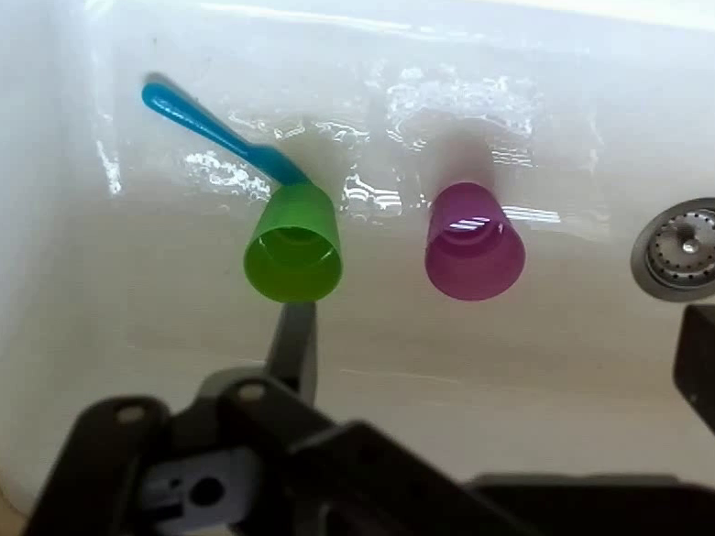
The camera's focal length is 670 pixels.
Q1. What distance separates the purple cup located at <474, 259> from the camera? Measure in cm. Leave out the unit.
A1. 51.7

Q2. narrower than 11 centimeters, the purple cup located at <474, 259>? Write 1 for yes and 0 for no.
A2. 1

Q3. how far the purple cup located at <474, 259> from the green cup located at <291, 255>
Measure in cm. Leave out the unit.
A3. 15.9

Q4. Camera distance of the metal drain? Measure in cm. Leave out the unit.
A4. 60.3

